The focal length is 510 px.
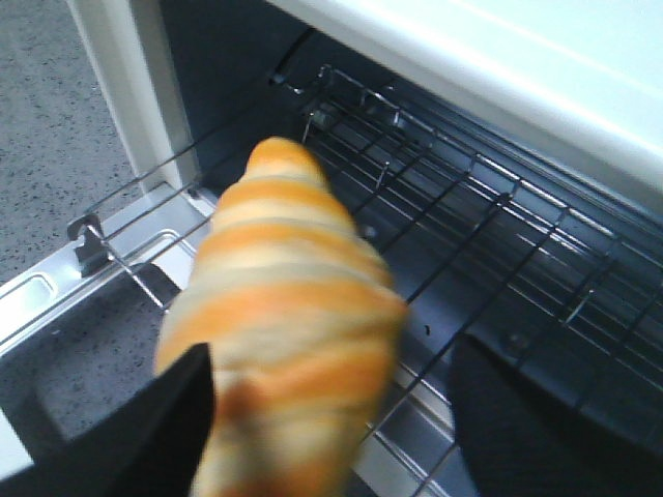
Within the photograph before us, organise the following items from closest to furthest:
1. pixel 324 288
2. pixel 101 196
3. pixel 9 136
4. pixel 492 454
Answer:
pixel 492 454
pixel 324 288
pixel 101 196
pixel 9 136

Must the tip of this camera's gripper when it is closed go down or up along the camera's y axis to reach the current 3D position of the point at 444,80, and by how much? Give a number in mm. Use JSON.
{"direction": "up", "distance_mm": 66}

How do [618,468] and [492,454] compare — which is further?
[492,454]

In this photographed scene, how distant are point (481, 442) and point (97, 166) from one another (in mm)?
336

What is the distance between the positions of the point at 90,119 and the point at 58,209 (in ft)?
0.30

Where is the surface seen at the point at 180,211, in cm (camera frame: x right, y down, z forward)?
(-8.6, -1.4, 28.1)

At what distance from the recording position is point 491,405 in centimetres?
9.1

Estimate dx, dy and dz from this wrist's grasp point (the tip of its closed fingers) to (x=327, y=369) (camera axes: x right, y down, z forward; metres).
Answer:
(-0.003, 0.005, 0.024)

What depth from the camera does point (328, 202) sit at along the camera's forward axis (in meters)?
0.19

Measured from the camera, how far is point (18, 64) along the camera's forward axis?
42.6cm

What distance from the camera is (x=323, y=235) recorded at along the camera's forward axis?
17.1 centimetres

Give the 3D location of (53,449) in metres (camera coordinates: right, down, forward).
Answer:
(-0.131, 0.099, 0.238)

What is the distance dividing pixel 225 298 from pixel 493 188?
21.3cm

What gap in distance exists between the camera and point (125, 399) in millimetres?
256

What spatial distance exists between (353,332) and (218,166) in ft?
0.49

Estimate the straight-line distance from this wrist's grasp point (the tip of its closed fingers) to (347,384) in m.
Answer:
0.03

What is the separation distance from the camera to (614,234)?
11.48 inches

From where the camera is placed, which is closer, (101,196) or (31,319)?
(31,319)

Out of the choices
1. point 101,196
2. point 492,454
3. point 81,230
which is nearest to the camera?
point 492,454

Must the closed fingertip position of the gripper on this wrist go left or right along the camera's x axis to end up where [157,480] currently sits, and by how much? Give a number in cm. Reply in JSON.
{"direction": "left", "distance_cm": 2.8}

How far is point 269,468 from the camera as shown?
123mm

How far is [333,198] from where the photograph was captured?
19.6 cm

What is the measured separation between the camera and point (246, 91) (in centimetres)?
27.0

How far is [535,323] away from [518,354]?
0.02 m

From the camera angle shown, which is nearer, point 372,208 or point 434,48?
point 434,48

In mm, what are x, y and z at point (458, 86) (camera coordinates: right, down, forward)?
(26, -32, 109)

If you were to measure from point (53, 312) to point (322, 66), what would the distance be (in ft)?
0.64
